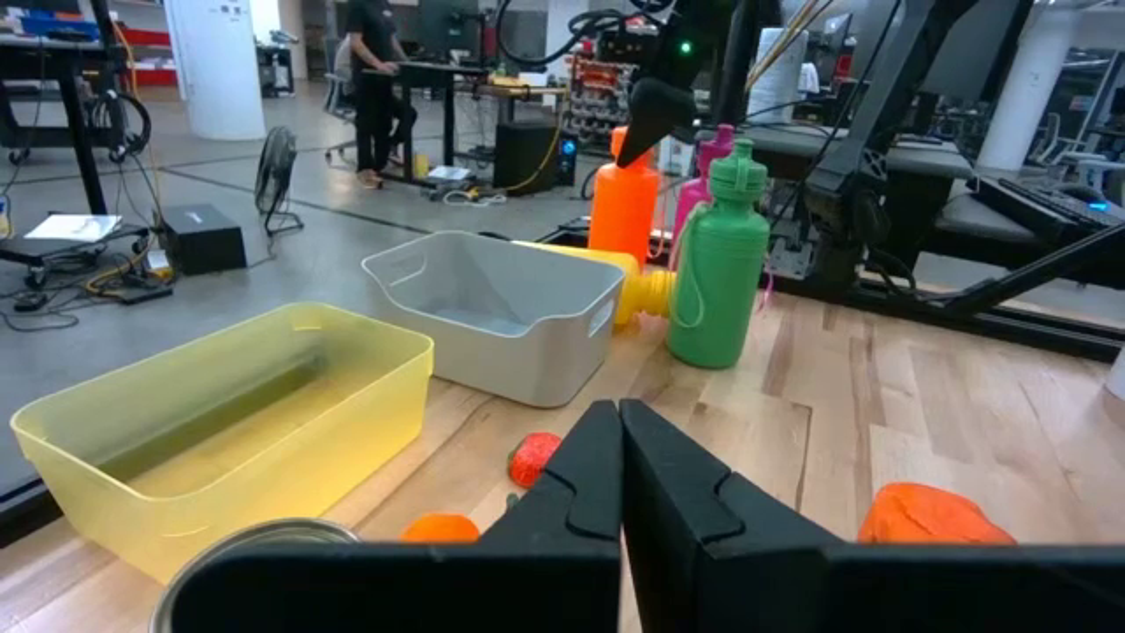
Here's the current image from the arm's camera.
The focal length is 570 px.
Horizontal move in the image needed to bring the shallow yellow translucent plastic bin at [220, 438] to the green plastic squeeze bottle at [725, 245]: right.
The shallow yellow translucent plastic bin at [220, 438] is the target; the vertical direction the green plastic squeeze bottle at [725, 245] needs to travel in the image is down.
